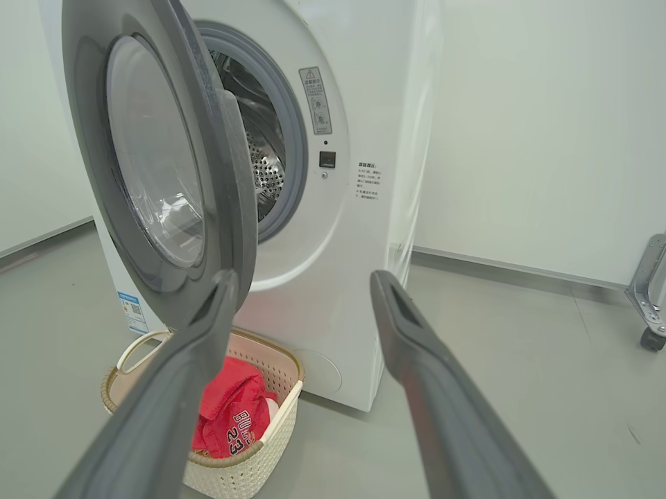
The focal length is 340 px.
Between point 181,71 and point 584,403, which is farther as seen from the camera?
point 584,403

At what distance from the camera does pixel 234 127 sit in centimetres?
27.1

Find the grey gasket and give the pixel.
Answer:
[297, 132]

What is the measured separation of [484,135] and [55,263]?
142.0cm

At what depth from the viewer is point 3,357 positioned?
665mm

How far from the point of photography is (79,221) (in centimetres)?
112.4

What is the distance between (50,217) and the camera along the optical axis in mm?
1032

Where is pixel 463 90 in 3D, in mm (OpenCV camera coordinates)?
(310, -383, 894)

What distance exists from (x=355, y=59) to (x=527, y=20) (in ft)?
2.11

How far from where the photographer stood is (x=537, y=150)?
89.4 centimetres

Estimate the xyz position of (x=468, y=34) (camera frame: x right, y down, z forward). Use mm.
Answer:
(305, -489, 845)

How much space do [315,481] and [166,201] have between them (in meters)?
0.50

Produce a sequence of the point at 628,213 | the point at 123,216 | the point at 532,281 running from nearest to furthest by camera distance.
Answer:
the point at 123,216 < the point at 628,213 < the point at 532,281

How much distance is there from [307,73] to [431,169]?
637 mm

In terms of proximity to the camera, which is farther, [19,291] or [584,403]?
[19,291]

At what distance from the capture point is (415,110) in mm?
468

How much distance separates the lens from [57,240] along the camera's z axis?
127.5cm

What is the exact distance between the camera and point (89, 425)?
53.0 centimetres
